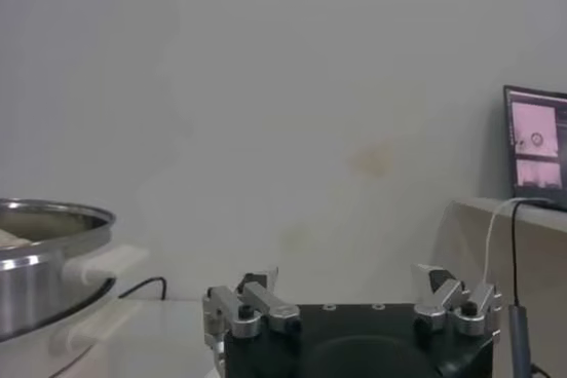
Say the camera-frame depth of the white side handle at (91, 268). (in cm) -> 30.8cm
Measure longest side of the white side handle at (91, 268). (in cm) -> 9.0cm
